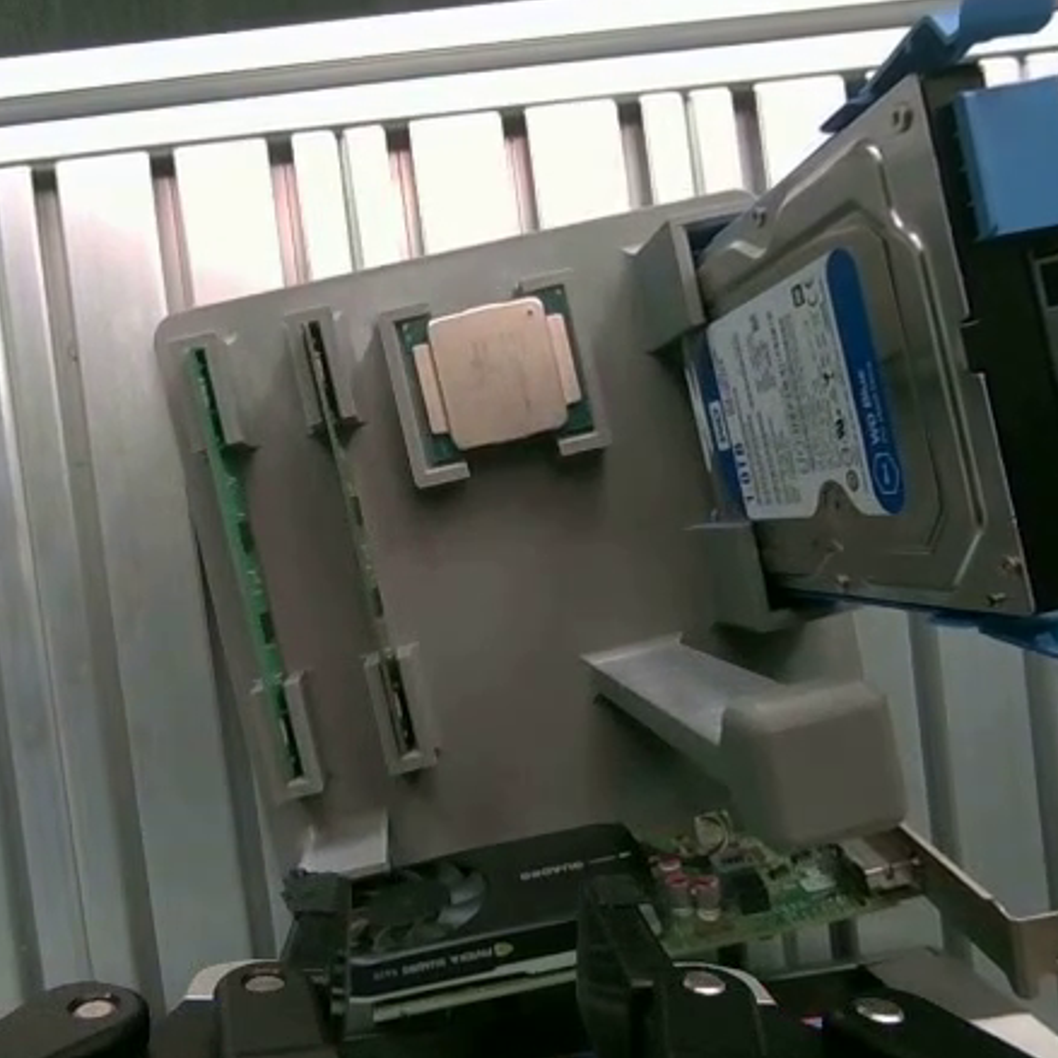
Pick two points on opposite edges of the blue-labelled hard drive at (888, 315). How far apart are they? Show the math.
Actual span ≈ 10.1 cm
Opposite edges: (858, 116), (933, 605)
Apparent span = sqrt((933 - 858)^2 + (605 - 116)^2) = 495 px
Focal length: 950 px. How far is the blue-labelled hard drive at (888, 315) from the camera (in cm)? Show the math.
Depth = focal length * actual span / apparent span = 950 * 10.1 / 495 = 19.4 cm
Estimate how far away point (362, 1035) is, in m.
0.311
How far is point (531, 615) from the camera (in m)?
0.316
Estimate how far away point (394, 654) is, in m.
0.300
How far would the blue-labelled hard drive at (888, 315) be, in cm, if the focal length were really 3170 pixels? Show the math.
Depth = focal length * actual span / apparent span = 3170 * 10.1 / 495 = 64.7 cm
